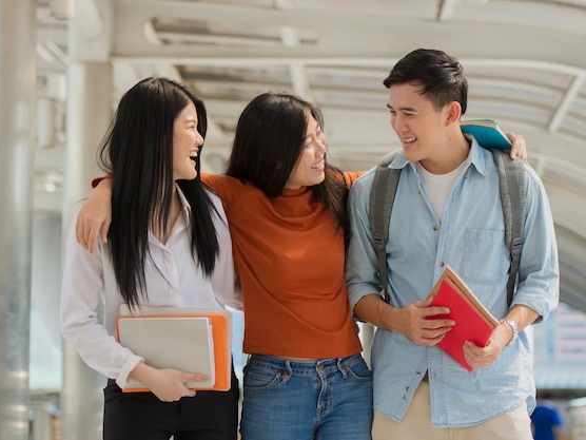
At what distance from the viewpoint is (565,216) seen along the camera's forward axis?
39.2 m

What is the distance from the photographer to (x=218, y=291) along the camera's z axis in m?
6.82

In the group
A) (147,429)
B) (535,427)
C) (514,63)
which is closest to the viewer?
(147,429)

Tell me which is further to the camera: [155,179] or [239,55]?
[239,55]

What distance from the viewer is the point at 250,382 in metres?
6.67

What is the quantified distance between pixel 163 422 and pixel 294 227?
1072mm

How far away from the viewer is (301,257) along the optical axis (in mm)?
6696

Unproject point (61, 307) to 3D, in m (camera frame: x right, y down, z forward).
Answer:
(-0.74, 0.28, 6.18)

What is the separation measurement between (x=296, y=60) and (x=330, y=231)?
13.0 m

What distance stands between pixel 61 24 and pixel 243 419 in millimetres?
17000

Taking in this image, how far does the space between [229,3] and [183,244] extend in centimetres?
1259

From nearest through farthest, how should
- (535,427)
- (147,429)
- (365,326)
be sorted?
1. (147,429)
2. (365,326)
3. (535,427)

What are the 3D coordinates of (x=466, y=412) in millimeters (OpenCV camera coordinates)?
(584, 646, 6496)

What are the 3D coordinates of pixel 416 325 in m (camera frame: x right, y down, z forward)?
(0.41, 0.35, 6.33)

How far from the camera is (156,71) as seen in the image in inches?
976

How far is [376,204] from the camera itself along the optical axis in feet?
22.7

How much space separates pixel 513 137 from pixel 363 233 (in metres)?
0.70

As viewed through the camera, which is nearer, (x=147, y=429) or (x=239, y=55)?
(x=147, y=429)

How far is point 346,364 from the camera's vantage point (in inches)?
265

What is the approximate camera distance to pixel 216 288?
22.2ft

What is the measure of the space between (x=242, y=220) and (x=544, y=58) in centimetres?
1251

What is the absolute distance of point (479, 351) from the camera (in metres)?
6.17
